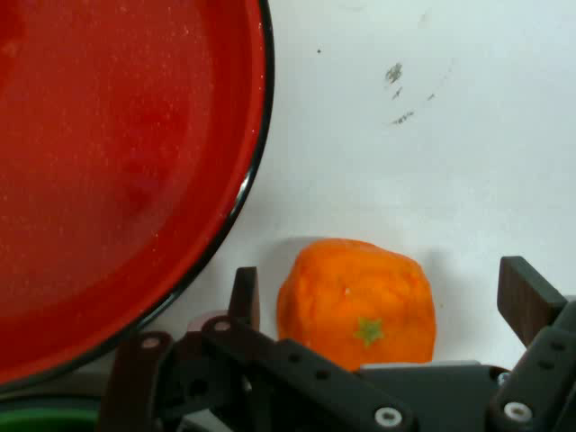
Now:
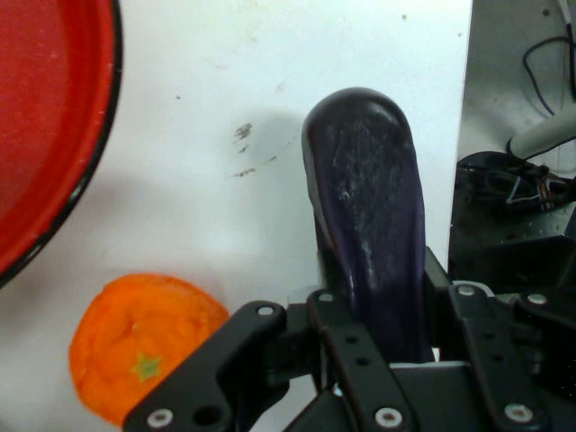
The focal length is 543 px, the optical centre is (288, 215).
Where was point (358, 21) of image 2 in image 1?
out of view
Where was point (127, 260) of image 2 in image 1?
[302, 229]
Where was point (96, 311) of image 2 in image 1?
[305, 282]
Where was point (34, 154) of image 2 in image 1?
[193, 137]
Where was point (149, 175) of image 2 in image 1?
[306, 138]
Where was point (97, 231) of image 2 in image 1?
[267, 205]
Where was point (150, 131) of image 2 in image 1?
[298, 93]
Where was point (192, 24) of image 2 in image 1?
out of view
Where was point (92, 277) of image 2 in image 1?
[272, 252]
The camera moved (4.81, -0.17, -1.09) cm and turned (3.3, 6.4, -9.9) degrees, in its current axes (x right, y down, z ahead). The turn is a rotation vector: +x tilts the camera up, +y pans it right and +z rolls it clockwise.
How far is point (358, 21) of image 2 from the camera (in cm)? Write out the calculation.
In image 1: out of view, so can't triangulate
Estimated depth ≈ 27.2 cm
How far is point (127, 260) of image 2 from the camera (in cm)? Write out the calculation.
In image 1: (302, 229)
Lens distortion: small
Corrected for the turn = (302, 229) rotated by (-3.3, -6.4, 9.9) degrees = (236, 257)
Disparity in x = 236 − 127 = 109 px
Pixels from centre = 236 − 288 = -52 px
Depth = (focal length × move right − pixels from centre × move ahead) / disparity = (543 × 4.81 − (-52) × (-1.09)) / 109 = (2611.83 − 56.68) / 109 = 2555.15 / 109 = 23.4 cm
